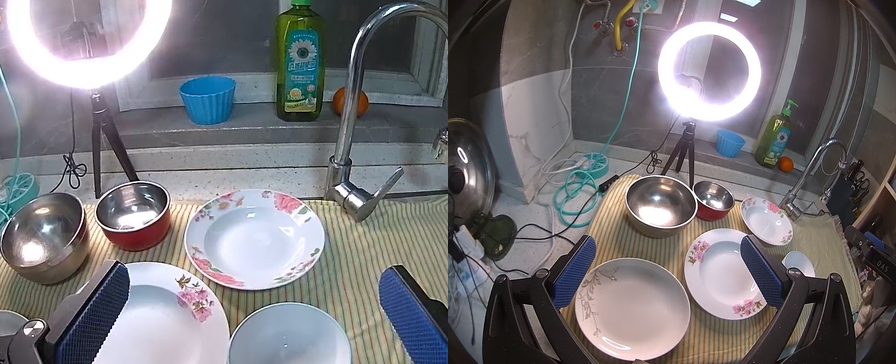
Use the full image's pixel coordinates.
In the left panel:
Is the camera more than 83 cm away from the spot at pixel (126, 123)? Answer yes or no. no
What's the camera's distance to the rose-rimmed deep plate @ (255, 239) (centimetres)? around 39.9 cm
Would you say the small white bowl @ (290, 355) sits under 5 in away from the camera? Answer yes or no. no
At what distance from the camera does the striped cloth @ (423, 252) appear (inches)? around 13.4 in
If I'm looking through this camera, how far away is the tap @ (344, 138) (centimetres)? around 38.7 cm
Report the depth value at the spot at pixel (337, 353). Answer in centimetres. around 22.4 cm
